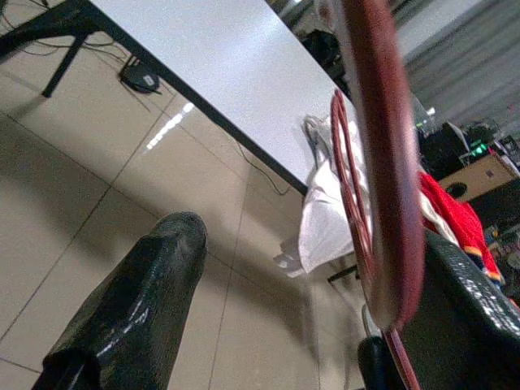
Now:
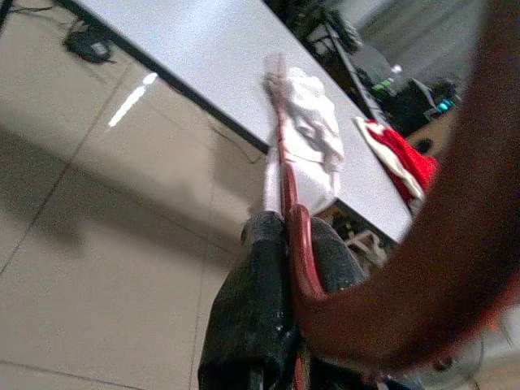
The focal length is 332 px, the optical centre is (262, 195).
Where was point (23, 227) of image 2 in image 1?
[65, 241]
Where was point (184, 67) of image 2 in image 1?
[236, 111]
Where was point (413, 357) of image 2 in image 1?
on the gripper
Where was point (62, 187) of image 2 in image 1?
[103, 205]
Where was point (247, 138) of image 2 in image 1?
[287, 178]
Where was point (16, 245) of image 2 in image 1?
[57, 257]
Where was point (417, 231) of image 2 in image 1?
on the gripper
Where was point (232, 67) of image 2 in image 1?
[277, 110]
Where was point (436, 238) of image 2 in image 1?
on the gripper
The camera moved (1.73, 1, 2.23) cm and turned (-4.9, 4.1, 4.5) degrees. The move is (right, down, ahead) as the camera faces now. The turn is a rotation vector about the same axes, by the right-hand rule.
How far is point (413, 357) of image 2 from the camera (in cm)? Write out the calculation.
Match in image 1: it moves with the camera, so can't triangulate
Depth ≈ 5.9 cm
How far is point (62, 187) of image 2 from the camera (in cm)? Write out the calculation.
Match in image 1: (103, 205)
Lens distortion: small
With the camera's turn undone = (103, 205) rotated by (4.9, -4.1, -4.5) degrees = (73, 190)
Disparity in x = 73 − 62 = 11 px
Pixels from centre = 73 − 262 = -189 px
Depth = (focal length × move right − pixels from centre × move ahead) / disparity = (332 × 1.73 − (-189) × 2.23) / 11 = (574.36 − (-421.47)) / 11 = 995.83 / 11 = 90.5 cm
